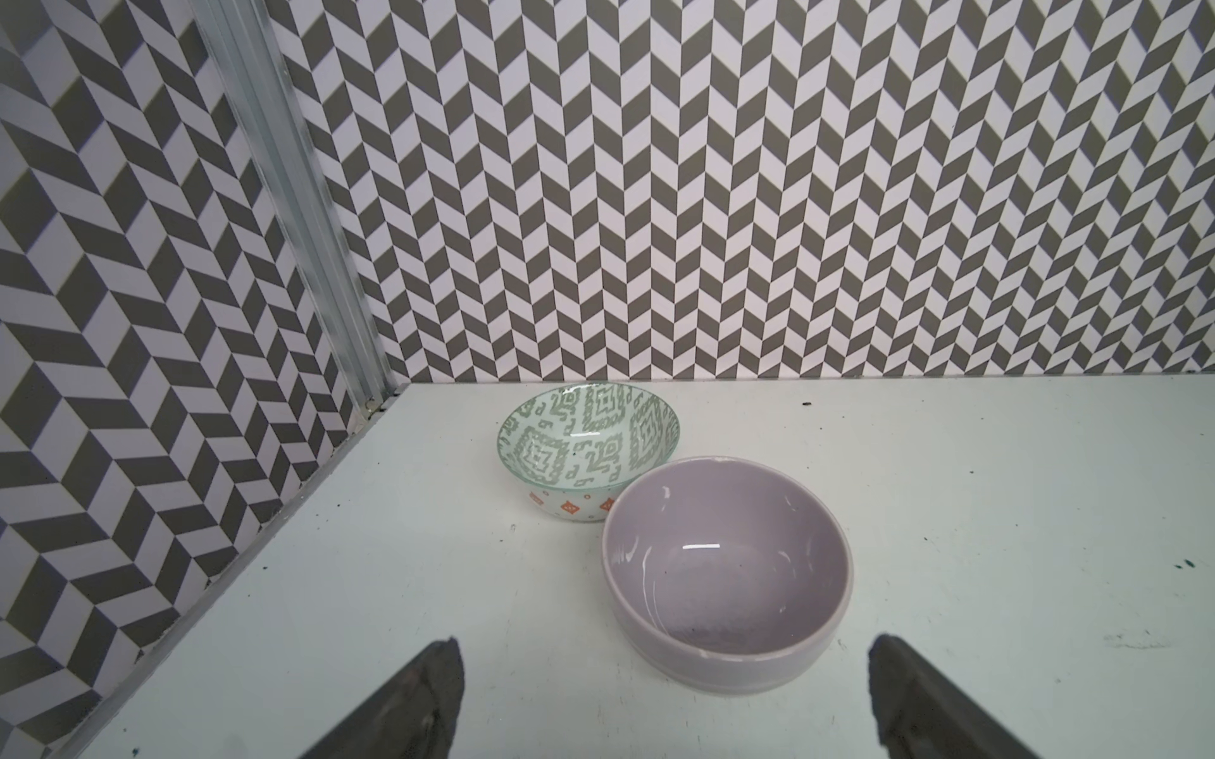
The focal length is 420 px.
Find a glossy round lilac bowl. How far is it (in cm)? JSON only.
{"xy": [724, 579], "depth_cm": 25.1}
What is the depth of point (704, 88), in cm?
36.5
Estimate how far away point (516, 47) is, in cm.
34.6
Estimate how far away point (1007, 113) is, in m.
0.381
